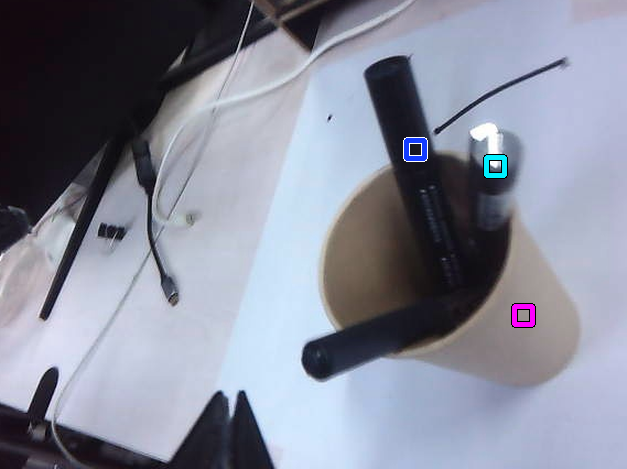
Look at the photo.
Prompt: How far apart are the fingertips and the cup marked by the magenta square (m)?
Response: 0.105 m

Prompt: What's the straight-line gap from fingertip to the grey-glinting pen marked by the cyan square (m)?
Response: 0.082 m

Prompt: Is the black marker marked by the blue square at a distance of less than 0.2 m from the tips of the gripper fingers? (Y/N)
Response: Y

